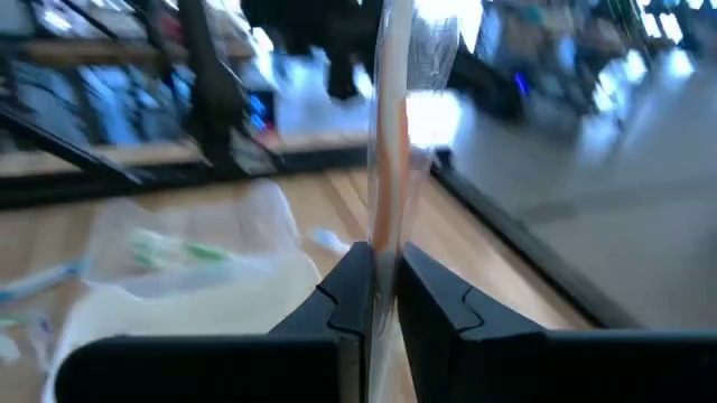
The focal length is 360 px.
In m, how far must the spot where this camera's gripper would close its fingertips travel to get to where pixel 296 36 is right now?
0.302

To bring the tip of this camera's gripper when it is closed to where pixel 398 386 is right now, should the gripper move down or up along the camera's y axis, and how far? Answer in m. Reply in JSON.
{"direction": "down", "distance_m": 0.155}

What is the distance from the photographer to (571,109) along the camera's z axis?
3.325 metres

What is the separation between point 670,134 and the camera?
333.0 cm

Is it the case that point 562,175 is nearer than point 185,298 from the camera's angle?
No

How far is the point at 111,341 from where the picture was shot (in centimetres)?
3.4

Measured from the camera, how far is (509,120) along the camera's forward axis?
354.1 centimetres

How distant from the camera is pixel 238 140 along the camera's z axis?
0.600 m

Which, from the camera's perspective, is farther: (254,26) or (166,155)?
(166,155)

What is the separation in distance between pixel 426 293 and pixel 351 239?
43.5cm

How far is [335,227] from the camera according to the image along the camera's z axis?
52.6 centimetres

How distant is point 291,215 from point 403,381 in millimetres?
289

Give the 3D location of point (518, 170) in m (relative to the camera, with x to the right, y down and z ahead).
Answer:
(1.161, -0.194, 2.621)

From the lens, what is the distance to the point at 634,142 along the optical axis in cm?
318.9

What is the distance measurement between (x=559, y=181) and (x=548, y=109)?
117.6cm

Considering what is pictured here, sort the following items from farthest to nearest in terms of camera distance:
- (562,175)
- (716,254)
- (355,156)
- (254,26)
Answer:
(562,175) → (716,254) → (355,156) → (254,26)

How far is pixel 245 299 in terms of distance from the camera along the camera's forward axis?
1.200 ft

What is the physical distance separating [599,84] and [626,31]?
467 millimetres

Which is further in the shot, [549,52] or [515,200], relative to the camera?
[549,52]

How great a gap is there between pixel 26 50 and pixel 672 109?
16.929 feet

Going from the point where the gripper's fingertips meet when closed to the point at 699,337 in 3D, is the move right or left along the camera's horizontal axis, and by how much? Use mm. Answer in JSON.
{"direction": "right", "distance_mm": 24}

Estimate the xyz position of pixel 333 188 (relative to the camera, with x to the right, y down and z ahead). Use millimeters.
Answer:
(-40, -15, 617)

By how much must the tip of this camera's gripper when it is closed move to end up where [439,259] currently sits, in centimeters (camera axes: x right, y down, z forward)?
(10.0, 6.4, 37.8)

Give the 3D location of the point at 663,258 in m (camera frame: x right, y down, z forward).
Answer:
(1.601, 0.316, 1.882)

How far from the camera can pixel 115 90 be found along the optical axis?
5.022 ft

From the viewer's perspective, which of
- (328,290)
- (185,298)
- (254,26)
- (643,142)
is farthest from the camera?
(643,142)

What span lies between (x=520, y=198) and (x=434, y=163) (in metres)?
1.825
